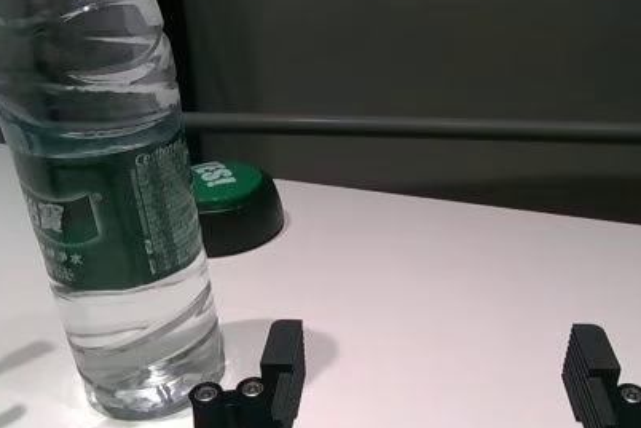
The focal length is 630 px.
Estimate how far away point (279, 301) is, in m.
0.346
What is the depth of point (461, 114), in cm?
88.7
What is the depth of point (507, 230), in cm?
41.2
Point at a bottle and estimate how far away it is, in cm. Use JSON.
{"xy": [77, 63], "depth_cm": 19.8}
